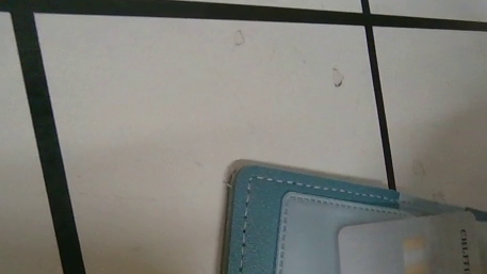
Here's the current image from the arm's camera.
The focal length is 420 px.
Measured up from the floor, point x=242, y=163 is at 0.0 in.
